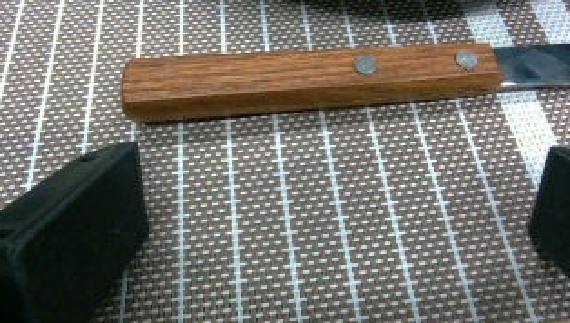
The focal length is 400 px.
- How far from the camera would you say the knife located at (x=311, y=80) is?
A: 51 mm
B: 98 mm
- B
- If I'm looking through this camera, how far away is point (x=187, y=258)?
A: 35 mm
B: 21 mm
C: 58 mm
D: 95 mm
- D
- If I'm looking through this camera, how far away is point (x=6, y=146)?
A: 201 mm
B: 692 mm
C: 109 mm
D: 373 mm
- C
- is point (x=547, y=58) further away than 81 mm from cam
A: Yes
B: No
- A
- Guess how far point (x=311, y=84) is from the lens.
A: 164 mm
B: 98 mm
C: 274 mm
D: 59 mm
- B
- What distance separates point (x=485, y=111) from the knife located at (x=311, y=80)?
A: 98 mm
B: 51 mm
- B
